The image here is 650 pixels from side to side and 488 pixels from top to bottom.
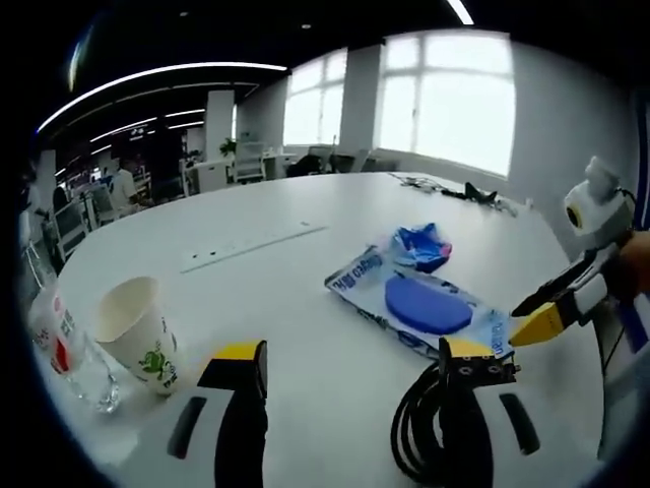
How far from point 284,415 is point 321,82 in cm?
412.6

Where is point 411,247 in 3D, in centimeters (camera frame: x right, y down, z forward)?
(10.4, -0.6, 33.2)

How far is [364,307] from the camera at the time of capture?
0.22 m

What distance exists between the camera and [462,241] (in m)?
0.42

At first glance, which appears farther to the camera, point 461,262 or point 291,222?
point 291,222

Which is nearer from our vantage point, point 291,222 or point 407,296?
point 407,296

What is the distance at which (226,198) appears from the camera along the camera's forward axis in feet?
2.00

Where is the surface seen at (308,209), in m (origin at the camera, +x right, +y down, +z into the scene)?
(-0.096, -0.104, 0.530)

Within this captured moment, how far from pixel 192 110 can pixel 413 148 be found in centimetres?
563.7

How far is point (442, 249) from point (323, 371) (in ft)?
0.95

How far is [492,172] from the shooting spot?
66.90 inches

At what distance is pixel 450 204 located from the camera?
74.0cm

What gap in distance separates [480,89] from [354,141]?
186.5 centimetres

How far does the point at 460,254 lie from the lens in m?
0.36

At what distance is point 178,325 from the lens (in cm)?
16.9

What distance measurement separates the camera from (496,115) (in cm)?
142.4

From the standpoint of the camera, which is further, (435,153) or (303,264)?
(435,153)

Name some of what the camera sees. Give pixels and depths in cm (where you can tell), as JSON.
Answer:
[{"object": "clear bottle", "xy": [71, 352]}, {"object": "clear plastic package", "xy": [428, 303]}, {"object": "flush socket strip", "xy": [254, 244], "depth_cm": 34.4}, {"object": "white table", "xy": [305, 295], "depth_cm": 24.3}, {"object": "coiled black cable", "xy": [414, 437]}, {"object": "small blue pouch", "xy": [421, 244], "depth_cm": 35.2}]
